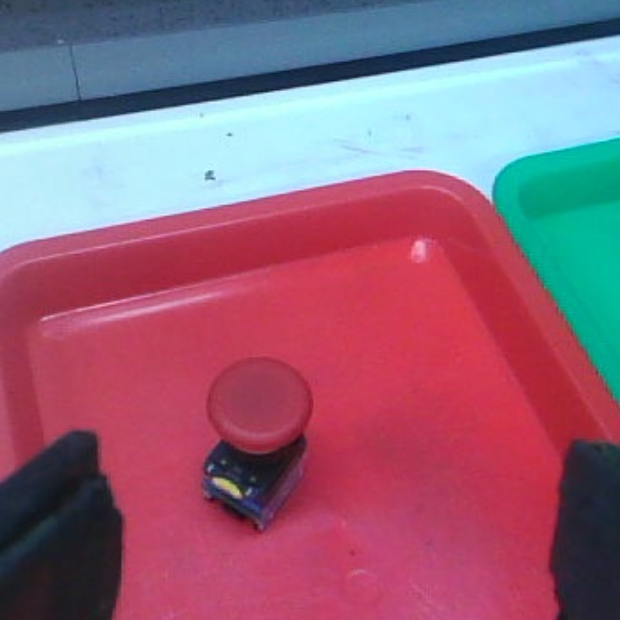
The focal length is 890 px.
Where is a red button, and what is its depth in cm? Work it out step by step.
Position in the image: (258, 399)
Edges: (215, 382), (304, 427)
Size in the image = √((304 - 215)² + (427 - 382)²) = 100 px
True size ≈ 3.7 cm
Distance from the camera = focal length · true size / size in the image = 890 · 3.7 / 100 = 32.9 cm
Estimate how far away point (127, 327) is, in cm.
42.6
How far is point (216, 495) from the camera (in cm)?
35.9
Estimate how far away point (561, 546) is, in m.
0.111
